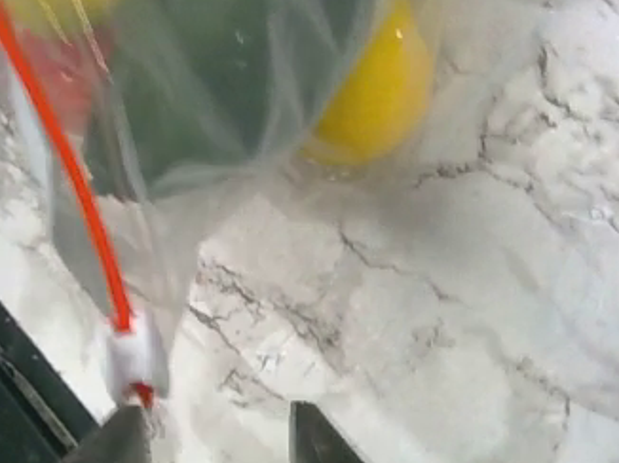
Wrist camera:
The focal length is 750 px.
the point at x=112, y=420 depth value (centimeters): 13
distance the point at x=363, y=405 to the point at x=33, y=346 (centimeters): 18
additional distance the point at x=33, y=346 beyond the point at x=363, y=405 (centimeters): 7
